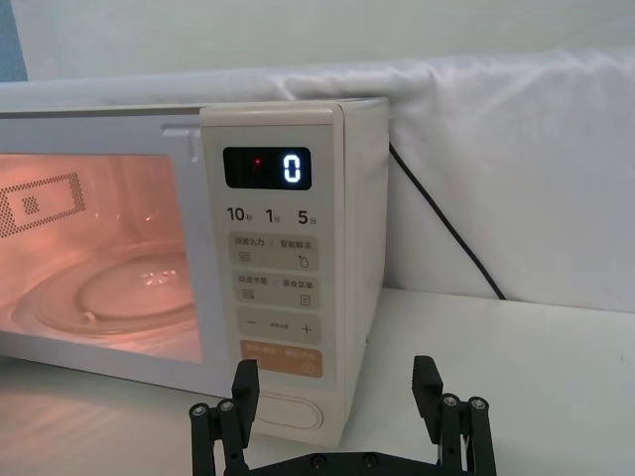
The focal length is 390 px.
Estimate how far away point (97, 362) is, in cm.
36.8
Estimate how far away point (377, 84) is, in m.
0.457
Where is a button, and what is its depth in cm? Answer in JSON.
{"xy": [283, 411], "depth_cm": 28.4}
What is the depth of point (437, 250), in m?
0.524
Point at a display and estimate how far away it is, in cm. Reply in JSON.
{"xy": [252, 168], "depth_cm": 22.5}
